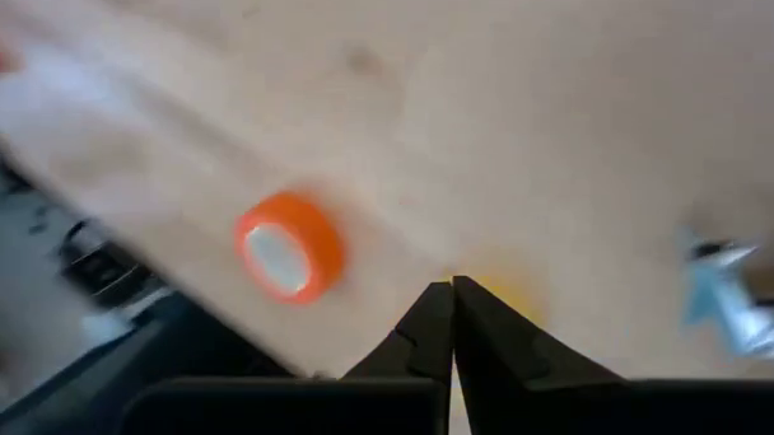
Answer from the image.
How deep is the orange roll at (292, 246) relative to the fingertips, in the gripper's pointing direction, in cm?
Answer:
Roughly 10.3 centimeters.
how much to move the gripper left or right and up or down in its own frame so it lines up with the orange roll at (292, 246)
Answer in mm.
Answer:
Move the gripper 73 millimeters to the left and 32 millimeters down.
